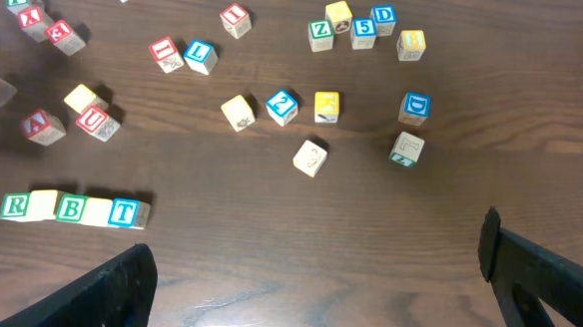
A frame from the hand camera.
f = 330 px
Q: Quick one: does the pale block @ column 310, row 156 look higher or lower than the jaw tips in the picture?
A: higher
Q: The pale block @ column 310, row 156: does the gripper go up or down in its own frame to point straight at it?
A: down
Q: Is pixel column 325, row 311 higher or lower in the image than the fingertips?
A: lower
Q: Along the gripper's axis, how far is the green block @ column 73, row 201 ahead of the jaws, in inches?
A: around 9.2 in
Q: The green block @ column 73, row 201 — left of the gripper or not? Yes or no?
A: yes
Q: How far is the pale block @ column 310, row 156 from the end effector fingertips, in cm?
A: around 29.5 cm
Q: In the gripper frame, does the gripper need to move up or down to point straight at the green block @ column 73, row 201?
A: down
